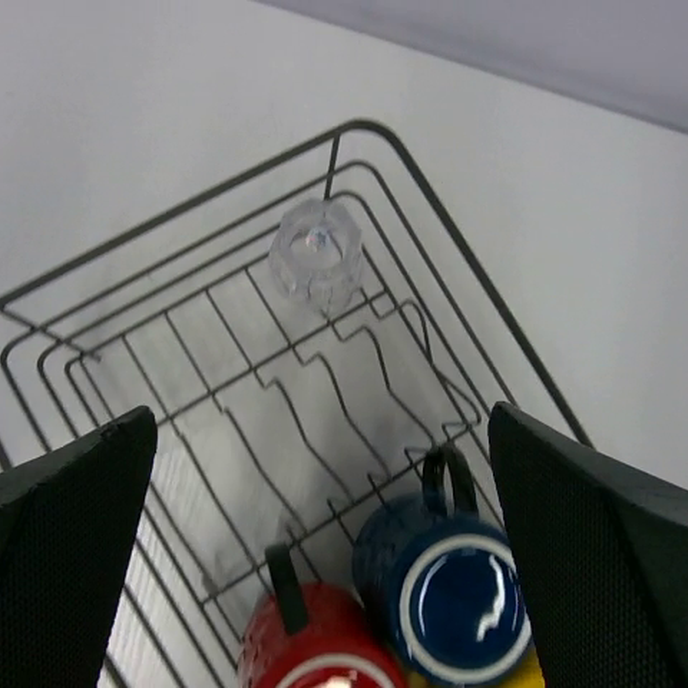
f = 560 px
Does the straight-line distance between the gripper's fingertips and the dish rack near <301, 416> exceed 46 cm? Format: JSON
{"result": false}
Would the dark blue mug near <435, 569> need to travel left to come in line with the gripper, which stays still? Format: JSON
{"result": true}
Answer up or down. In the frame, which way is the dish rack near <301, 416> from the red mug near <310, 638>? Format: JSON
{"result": "up"}
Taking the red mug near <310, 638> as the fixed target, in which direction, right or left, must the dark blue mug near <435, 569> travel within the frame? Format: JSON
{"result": "left"}
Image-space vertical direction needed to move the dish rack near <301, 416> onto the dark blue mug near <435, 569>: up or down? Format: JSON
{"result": "down"}
